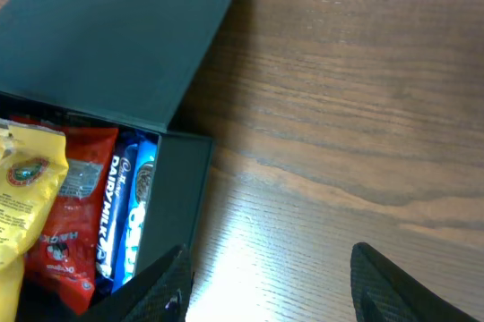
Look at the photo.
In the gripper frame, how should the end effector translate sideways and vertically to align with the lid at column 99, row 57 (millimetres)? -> In the end effector's frame, pointing the fingers straight at the lid at column 99, row 57 calls for a shift of 126 millimetres to the left and 51 millimetres up.
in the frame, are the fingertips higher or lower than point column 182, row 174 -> In the frame, the fingertips appear lower than point column 182, row 174.
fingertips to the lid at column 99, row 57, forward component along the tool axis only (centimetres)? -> 15.6 centimetres forward.
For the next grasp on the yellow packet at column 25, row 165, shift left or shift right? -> Left!
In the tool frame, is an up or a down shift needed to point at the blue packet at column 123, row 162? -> To aim directly at the blue packet at column 123, row 162, the end effector must shift, in its own frame, down.
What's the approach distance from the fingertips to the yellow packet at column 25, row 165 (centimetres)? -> 11.7 centimetres from the fingertips.
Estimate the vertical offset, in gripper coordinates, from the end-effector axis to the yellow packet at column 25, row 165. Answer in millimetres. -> The TCP, moving up or down in the gripper's frame to center on the yellow packet at column 25, row 165, needs to go 21 millimetres down.
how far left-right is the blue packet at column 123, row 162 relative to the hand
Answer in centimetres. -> That's 12.2 centimetres to the left.
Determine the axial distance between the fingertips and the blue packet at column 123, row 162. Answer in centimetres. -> 14.8 centimetres ahead.
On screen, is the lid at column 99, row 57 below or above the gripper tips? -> In the camera image, the lid at column 99, row 57 is above the gripper tips.
